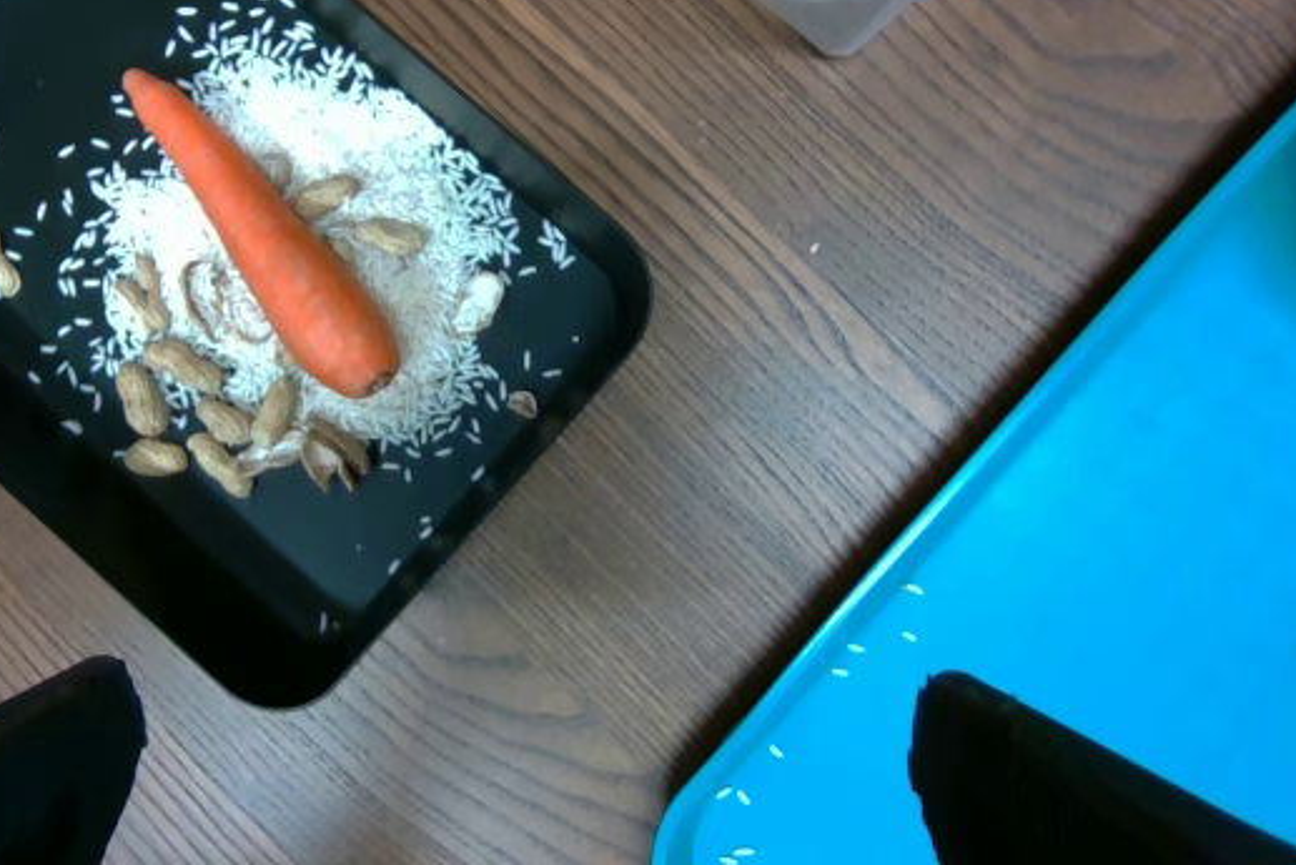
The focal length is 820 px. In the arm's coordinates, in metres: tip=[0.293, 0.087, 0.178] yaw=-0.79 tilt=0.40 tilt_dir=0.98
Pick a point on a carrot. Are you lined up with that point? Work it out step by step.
Carrot: pixel (329, 322)
Going straight down, the gripper lands at: (573, 484)
Error right in the image ≈ -0.070 m
Error up in the image ≈ 0.053 m
Image right, in the arm's axes = (cos(yaw), sin(yaw)) = (cos(-0.79), sin(-0.79)) = (0.704, -0.710)
Image up, in the arm's axes = (-sin(yaw), cos(yaw)) = (0.710, 0.704)
Move = error right × image right + error up × image up = -0.070 × (0.704, -0.710) + 0.053 × (0.710, 0.704) = (-0.012, 0.087) m
New position = tip + move = (0.293, 0.087) + (-0.012, 0.087) = (0.281, 0.174) m
Distance to move = √((-0.012)² + 0.087²) = 0.088 m
Lined up (within 0.02 m)? 0.088 ≥ 0.02, so no
